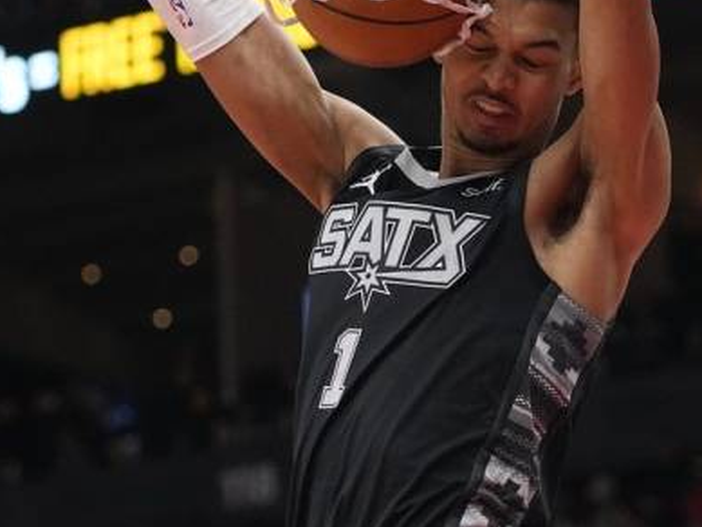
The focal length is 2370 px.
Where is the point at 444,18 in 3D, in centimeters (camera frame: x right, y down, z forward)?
(14, -37, 358)

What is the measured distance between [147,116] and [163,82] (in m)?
0.49

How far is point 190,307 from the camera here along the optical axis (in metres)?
29.1

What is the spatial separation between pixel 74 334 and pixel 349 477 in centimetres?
2511

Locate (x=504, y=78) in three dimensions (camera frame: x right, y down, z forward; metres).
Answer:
(0.23, -0.28, 3.55)

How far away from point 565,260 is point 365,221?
0.33 m

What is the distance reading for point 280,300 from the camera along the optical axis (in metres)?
23.9

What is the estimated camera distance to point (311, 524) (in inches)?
136

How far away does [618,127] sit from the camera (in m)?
3.38

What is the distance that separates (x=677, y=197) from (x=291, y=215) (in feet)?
12.8

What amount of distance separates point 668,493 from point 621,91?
585 inches

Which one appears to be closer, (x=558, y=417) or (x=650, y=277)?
(x=558, y=417)

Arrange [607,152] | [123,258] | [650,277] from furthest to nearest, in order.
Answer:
[123,258] → [650,277] → [607,152]

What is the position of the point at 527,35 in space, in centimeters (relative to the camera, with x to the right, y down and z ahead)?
(27, -34, 355)

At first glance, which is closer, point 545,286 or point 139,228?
point 545,286

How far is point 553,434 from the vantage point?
348 centimetres

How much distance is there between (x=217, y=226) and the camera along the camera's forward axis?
2460cm

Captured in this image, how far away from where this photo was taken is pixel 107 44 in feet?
60.8

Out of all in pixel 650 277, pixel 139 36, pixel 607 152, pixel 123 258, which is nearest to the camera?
pixel 607 152

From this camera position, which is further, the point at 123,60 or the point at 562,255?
the point at 123,60

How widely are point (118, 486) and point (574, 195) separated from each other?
17.6 metres

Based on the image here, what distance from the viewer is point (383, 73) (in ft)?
62.8

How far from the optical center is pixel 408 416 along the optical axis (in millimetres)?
3411
